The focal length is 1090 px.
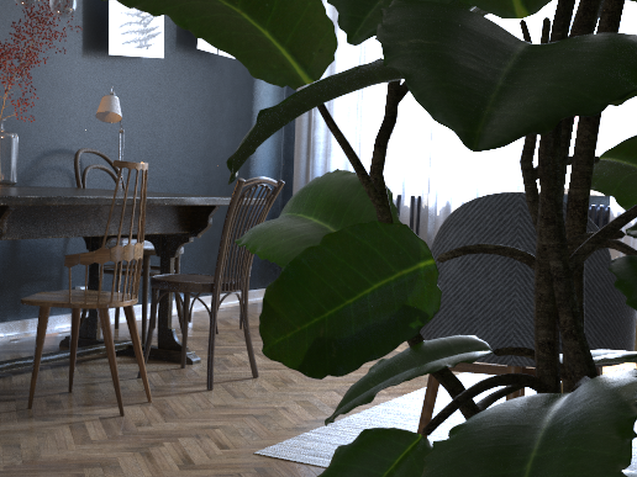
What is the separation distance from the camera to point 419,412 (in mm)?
3915

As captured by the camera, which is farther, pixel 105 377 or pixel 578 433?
pixel 105 377

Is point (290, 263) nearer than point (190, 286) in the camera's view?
Yes

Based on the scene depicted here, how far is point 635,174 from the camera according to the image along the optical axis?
0.89 meters

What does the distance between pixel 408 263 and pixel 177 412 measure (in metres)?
3.10

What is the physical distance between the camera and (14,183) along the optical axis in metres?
4.68

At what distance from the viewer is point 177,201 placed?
13.6 ft

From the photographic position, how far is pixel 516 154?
6.39m

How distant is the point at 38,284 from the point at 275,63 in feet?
15.5

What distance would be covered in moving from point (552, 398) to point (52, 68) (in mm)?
5031

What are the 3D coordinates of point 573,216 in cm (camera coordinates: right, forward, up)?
(18, 76, 2)

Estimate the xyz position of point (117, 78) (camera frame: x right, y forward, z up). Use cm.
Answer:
(-106, 575, 85)

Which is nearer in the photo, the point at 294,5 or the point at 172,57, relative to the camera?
the point at 294,5

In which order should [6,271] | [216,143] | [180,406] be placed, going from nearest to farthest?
[180,406], [6,271], [216,143]

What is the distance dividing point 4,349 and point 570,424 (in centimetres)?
461

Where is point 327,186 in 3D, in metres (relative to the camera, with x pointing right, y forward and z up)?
(0.01, 0.98, 0.05)

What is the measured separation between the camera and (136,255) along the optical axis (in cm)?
373

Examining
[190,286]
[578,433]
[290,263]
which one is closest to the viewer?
[578,433]

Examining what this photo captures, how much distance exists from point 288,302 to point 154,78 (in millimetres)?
5445

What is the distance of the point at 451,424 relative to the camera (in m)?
3.73

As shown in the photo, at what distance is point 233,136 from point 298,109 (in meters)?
6.13

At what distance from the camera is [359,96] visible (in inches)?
269

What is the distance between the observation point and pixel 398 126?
674 cm
